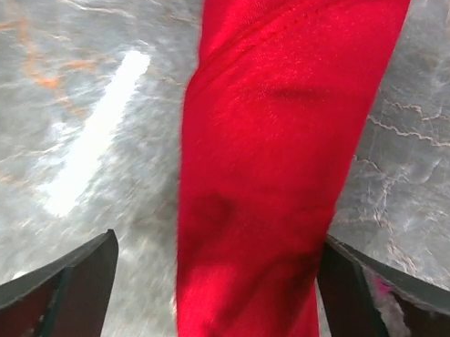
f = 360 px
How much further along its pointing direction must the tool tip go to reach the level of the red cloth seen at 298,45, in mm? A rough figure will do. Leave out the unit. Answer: 32
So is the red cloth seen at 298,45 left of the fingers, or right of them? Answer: right
